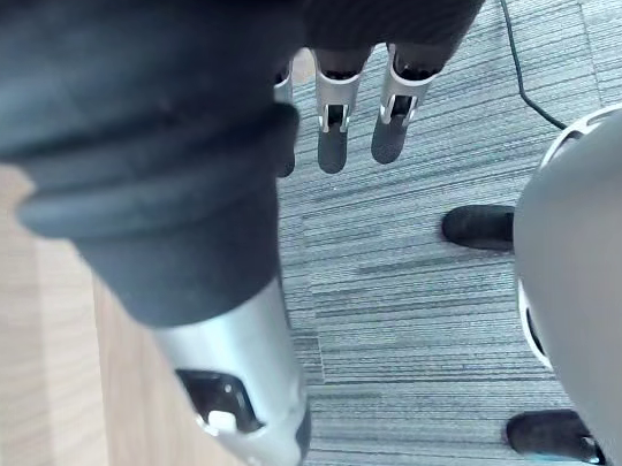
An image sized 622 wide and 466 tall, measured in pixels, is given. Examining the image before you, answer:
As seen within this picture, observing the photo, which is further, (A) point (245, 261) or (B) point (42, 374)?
(B) point (42, 374)

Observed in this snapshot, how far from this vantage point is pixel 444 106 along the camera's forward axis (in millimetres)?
591

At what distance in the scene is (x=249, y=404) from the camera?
0.061m

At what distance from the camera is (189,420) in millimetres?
628

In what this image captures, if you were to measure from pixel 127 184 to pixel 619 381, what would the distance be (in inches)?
7.86

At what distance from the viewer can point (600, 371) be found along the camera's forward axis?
15.8 cm

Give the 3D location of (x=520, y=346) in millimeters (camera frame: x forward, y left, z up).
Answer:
(535, -314, -172)

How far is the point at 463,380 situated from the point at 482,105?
1.427 feet

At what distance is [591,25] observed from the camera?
0.529m

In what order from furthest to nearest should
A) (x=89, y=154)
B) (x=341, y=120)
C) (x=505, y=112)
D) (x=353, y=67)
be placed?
(x=505, y=112) → (x=341, y=120) → (x=353, y=67) → (x=89, y=154)

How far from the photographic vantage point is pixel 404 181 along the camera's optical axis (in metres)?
0.604

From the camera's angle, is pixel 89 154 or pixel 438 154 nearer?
pixel 89 154

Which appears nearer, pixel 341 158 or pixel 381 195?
pixel 341 158

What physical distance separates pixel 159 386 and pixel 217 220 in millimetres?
735

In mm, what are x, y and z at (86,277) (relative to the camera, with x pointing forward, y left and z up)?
(701, 467, -93)

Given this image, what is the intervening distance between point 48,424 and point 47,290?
0.239m

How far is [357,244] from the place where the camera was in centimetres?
62.5

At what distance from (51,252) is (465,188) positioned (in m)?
0.751

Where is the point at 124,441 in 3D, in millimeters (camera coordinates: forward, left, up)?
(672, 379, -424)

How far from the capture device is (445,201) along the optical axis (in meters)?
0.581

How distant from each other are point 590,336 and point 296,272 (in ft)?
1.723

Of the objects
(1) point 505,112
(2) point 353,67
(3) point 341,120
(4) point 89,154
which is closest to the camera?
(4) point 89,154

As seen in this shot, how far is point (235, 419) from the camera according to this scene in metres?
0.063
